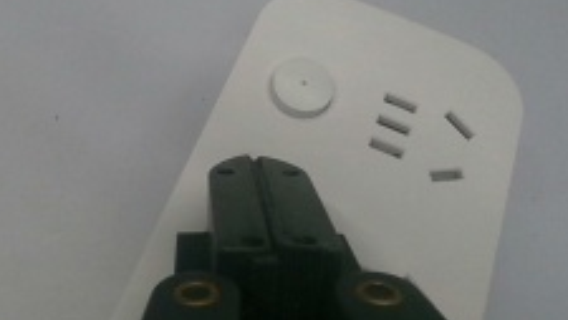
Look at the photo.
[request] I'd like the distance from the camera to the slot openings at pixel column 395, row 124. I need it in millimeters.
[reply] 130 mm
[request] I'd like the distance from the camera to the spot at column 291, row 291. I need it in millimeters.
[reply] 75 mm
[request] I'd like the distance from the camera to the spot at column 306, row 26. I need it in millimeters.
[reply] 136 mm
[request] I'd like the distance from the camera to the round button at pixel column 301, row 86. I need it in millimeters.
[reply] 127 mm
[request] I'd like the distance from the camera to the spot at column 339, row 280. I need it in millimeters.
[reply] 75 mm
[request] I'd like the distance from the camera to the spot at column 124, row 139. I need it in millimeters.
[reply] 147 mm
